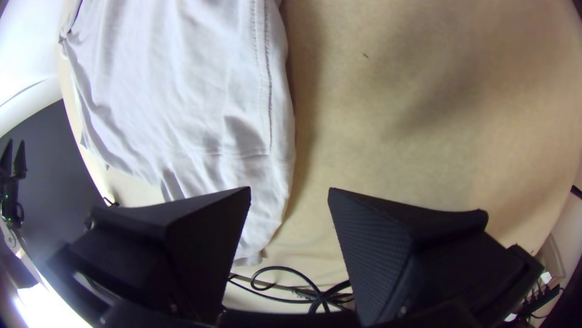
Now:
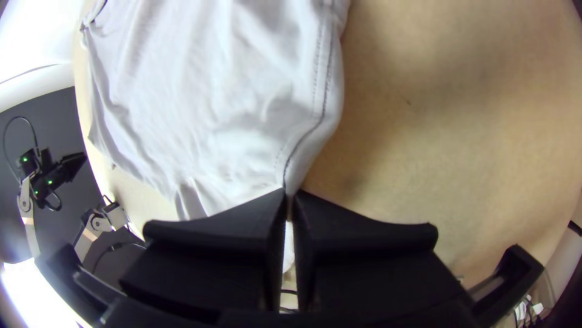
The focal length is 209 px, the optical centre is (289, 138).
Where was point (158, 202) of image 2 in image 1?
[148, 193]
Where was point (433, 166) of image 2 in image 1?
[405, 122]
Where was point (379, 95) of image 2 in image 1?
[332, 50]
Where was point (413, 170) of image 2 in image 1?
[383, 128]
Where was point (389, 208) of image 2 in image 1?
[363, 172]
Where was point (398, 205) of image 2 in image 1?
[372, 168]
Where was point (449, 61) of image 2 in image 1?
[407, 6]
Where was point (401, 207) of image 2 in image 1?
[375, 170]
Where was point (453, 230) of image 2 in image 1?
[440, 194]
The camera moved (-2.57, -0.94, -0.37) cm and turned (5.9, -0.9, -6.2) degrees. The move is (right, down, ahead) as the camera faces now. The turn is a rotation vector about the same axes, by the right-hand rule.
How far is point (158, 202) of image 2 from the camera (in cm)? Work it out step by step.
In image 1: (148, 193)
Lens distortion: too large to triangulate
Estimated depth: about 28.1 cm
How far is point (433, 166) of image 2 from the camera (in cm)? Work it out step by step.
In image 1: (405, 122)
Lens distortion: too large to triangulate
Estimated depth: about 12.0 cm
